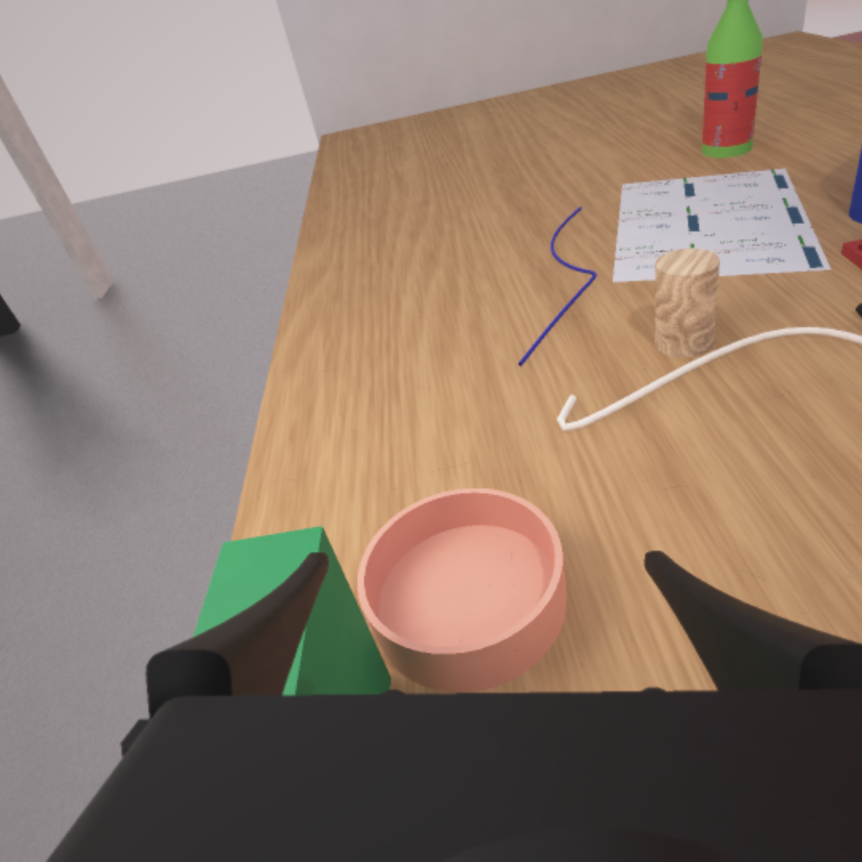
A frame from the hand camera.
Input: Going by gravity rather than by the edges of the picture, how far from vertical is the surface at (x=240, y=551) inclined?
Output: approx. 90°
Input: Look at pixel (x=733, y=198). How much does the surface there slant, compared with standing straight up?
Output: approx. 90°
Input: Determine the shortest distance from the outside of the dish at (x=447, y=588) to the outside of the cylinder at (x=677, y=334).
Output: approx. 238 mm
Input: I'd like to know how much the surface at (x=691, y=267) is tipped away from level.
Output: approx. 2°
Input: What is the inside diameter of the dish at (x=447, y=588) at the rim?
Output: approx. 112 mm
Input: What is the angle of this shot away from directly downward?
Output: approx. 53°
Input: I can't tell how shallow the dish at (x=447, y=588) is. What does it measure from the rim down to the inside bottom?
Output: approx. 30 mm
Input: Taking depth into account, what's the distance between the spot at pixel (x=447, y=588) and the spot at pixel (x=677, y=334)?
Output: approx. 303 mm
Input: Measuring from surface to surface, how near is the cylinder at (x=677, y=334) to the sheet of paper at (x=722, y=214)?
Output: approx. 99 mm
